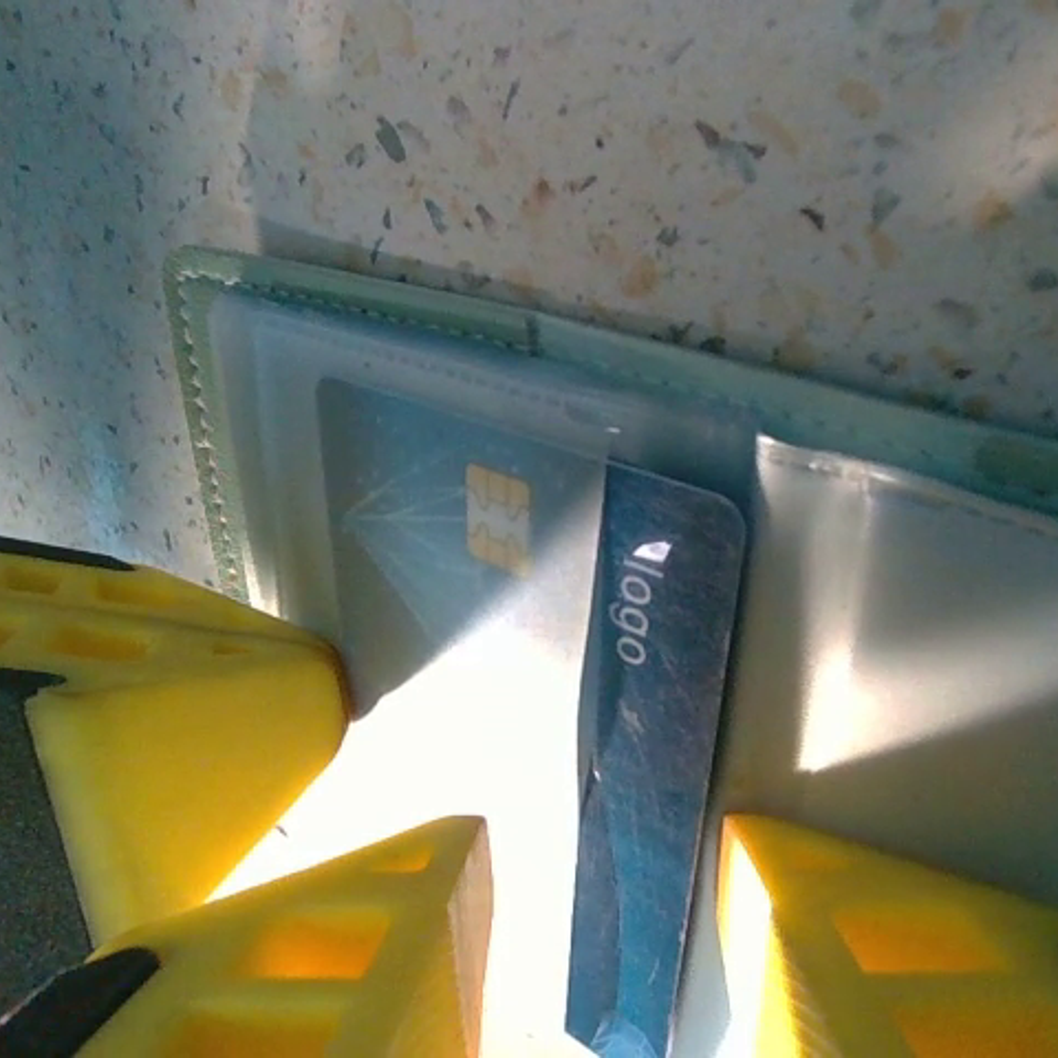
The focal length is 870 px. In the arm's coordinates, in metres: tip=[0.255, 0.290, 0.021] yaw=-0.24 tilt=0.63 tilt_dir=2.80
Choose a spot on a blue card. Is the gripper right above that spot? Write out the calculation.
Blue card: at (655, 640)
Spot straight below the gripper: (631, 831)
Error right in the picture ≈ 0.003 m
Error up in the picture ≈ 0.025 m
Picture right, in the arm's axes = (cos(yaw), sin(yaw)) = (cos(-0.24), sin(-0.24)) = (0.971, -0.238)
Picture up, in the arm's axes = (-sin(yaw), cos(yaw)) = (0.238, 0.971)
Move = error right × picture right + error up × picture up = 0.003 × (0.971, -0.238) + 0.025 × (0.238, 0.971) = (0.009, 0.024) m
New position = tip + move = (0.255, 0.290) + (0.009, 0.024) = (0.264, 0.314) m
Length of the move = √(0.009² + 0.024²) = 0.026 m
Lined up (within 0.02 m)? 0.026 ≥ 0.02, so no
